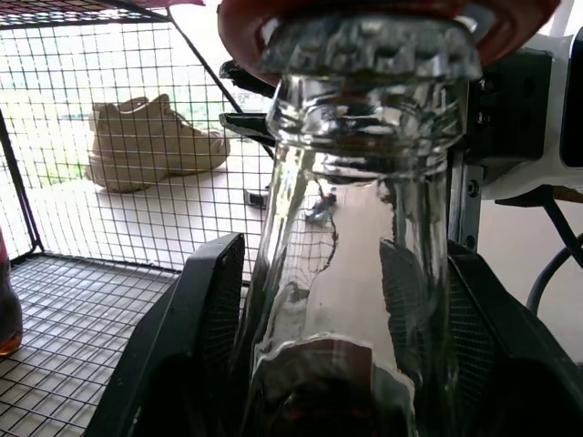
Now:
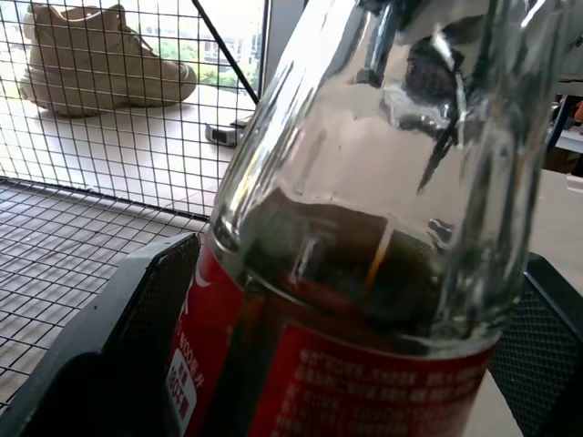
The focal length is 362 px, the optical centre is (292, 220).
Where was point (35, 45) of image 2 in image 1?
[96, 136]
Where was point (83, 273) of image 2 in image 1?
hidden
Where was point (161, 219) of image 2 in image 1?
hidden
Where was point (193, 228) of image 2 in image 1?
hidden
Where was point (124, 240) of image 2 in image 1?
hidden
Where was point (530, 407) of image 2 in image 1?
on the gripper
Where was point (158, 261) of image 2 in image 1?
on the gripper
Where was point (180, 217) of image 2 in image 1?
hidden
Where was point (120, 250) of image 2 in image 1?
hidden
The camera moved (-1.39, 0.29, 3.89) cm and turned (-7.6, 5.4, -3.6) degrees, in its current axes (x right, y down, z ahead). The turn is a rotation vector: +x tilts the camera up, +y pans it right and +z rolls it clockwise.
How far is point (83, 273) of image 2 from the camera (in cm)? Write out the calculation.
In image 1: hidden, so can't triangulate
Depth by eye ≈ 20.3 cm
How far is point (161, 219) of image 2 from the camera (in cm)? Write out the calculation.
In image 1: hidden, so can't triangulate
Depth by eye ≈ 26.6 cm
